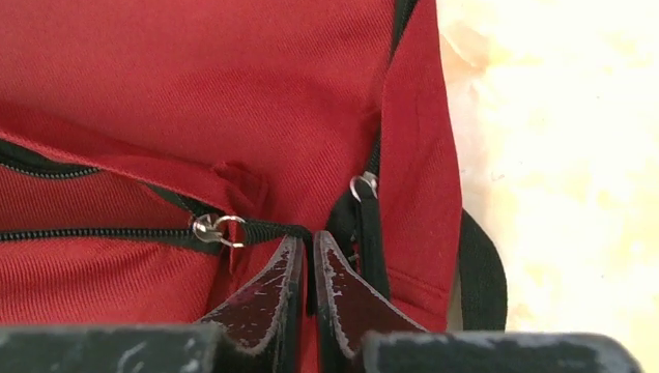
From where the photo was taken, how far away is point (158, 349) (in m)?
0.033

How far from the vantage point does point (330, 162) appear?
16.9 cm

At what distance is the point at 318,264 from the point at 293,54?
4.13 inches

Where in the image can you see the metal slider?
[212, 229]

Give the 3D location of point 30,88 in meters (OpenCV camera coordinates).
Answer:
(-0.121, -0.040, 0.178)

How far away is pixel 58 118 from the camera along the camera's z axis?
0.176m

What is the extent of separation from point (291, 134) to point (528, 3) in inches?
6.34

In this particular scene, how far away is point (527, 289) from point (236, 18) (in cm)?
18.2

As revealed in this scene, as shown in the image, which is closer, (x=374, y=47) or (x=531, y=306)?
(x=374, y=47)

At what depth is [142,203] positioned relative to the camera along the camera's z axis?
172mm

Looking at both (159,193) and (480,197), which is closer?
(159,193)

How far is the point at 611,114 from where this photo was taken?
0.753ft

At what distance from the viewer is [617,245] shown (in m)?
0.217

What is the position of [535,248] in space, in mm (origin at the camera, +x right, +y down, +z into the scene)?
(100, 30, 218)

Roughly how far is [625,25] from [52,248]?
28.9cm

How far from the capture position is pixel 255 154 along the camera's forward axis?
17.9 cm

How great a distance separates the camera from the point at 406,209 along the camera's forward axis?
0.168 metres

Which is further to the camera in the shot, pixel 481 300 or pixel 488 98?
pixel 488 98
